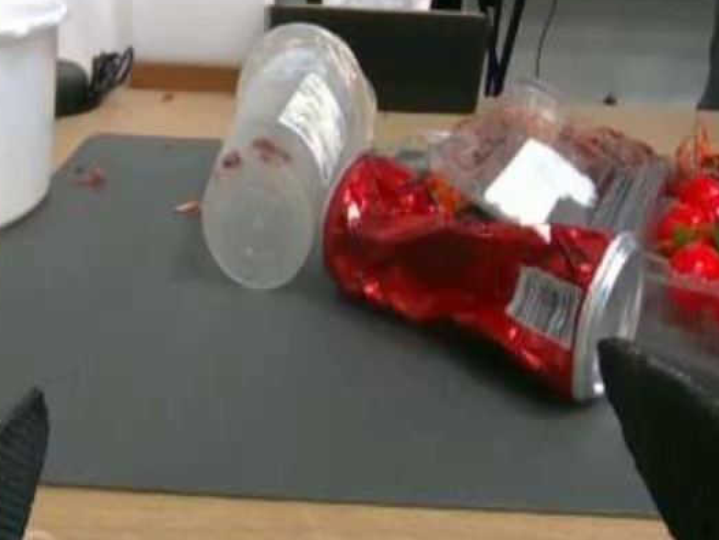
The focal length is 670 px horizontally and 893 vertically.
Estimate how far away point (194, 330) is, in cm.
31.0
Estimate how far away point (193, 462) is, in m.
0.233
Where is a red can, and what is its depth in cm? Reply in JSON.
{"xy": [412, 250], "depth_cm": 30.1}
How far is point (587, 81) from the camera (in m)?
2.760
